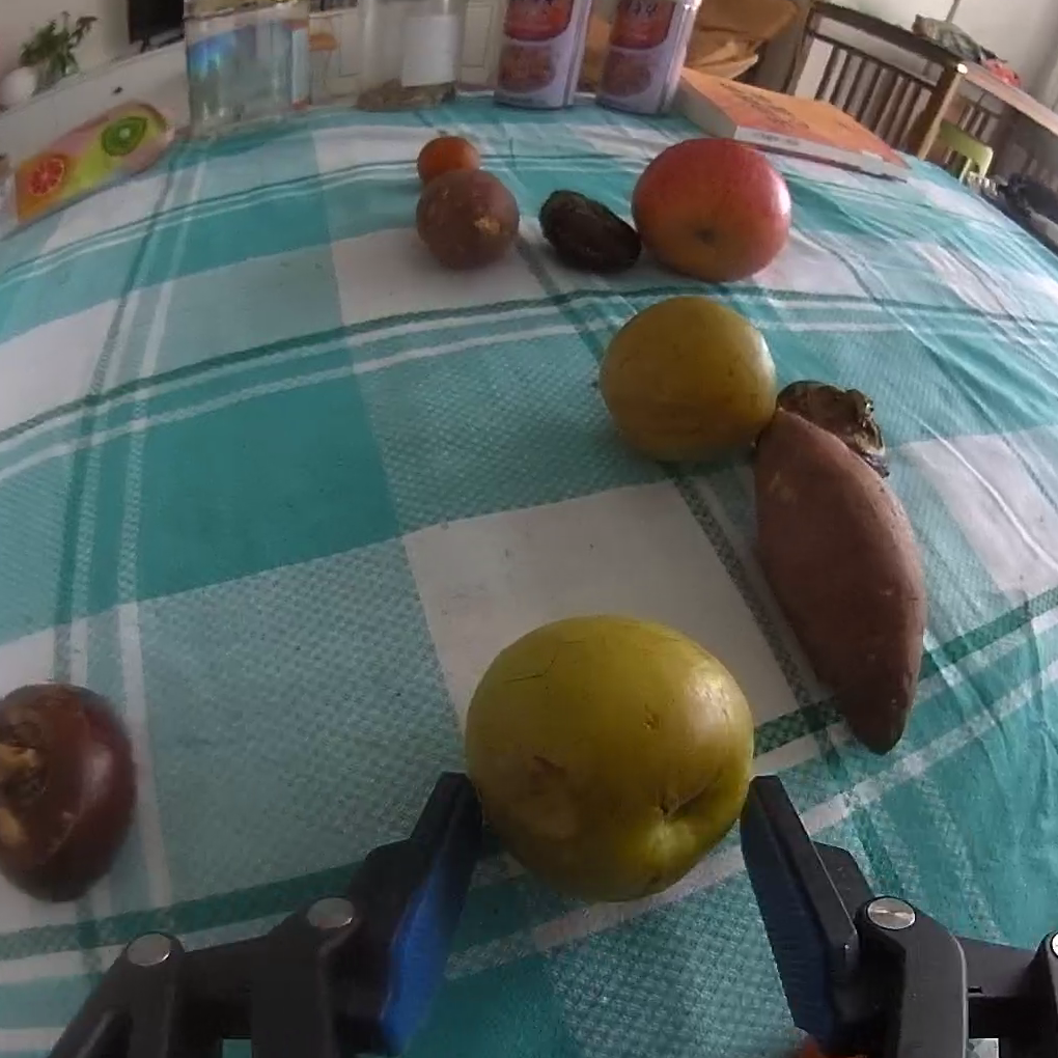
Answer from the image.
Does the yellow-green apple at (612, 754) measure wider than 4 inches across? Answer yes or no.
No
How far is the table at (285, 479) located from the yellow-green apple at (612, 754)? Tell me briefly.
Best guess: 5.0 inches.
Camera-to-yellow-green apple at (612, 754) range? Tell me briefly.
Around 3.5 inches.
